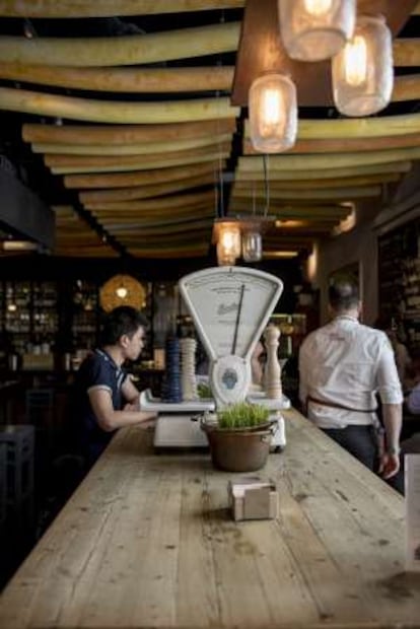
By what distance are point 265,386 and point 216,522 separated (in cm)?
107

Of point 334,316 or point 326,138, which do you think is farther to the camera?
point 326,138

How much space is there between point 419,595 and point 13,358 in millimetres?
11547

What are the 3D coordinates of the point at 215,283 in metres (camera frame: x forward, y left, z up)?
(2.54, -0.02, 0.11)

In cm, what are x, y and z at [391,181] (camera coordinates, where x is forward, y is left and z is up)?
(673, -178, 131)

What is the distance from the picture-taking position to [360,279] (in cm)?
875

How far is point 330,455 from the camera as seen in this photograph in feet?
8.35

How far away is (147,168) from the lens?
604cm

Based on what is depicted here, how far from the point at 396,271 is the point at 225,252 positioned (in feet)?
6.91

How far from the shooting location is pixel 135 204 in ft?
24.0

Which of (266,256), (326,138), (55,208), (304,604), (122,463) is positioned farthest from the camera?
(266,256)

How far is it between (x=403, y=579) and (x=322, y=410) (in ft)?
7.88

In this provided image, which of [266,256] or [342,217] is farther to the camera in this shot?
[266,256]

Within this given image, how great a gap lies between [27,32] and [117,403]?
216 cm

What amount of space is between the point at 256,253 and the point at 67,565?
187 inches

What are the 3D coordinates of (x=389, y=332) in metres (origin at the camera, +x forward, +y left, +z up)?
(6.56, -1.72, -0.17)

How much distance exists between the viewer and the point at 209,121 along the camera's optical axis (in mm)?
4891

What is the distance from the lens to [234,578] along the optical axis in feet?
4.35

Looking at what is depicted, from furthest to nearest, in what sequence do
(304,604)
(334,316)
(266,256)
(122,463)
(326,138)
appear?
(266,256)
(326,138)
(334,316)
(122,463)
(304,604)

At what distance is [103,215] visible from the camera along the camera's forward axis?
7.88m

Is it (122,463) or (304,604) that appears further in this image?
(122,463)

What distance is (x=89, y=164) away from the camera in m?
5.61

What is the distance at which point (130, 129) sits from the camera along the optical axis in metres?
5.00
